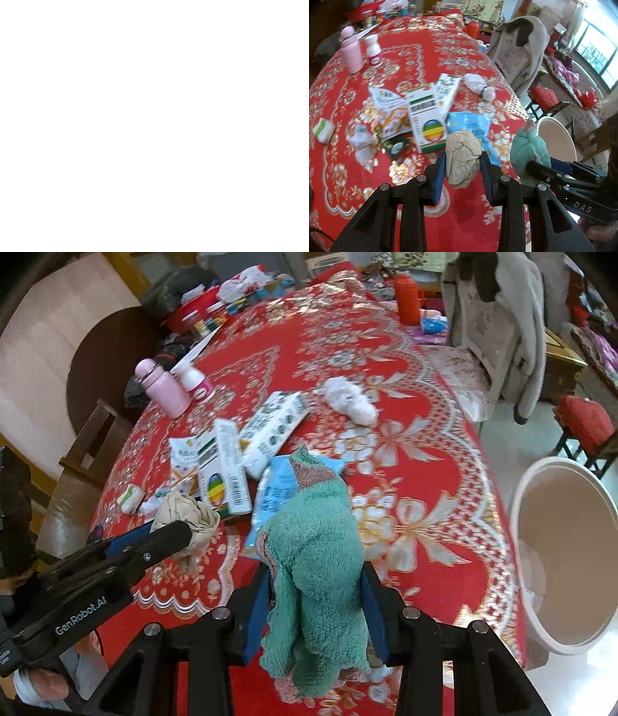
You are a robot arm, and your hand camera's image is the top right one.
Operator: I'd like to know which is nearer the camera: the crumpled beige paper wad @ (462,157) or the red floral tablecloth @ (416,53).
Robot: the crumpled beige paper wad
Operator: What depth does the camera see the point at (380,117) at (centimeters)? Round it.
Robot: 17 centimeters
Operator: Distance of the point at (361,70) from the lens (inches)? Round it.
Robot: 11 inches
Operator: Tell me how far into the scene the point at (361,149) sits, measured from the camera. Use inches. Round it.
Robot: 6 inches
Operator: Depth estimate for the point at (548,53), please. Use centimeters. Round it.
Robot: 197 centimeters
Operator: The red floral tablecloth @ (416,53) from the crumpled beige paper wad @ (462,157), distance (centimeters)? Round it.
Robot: 42 centimeters
